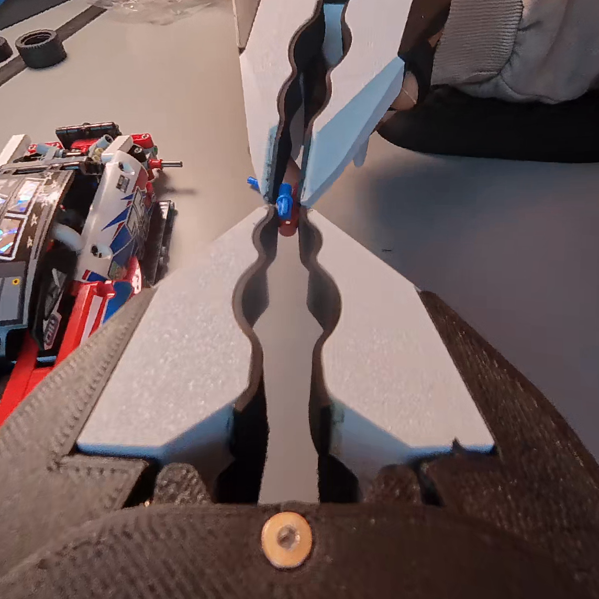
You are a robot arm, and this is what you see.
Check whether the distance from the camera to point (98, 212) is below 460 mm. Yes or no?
Yes.
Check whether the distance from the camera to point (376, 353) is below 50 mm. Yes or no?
No.
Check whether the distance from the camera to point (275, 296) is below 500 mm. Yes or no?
Yes.
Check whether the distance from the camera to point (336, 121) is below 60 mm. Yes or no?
No.
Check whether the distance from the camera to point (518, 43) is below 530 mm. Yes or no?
Yes.
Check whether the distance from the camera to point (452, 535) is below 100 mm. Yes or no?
Yes.
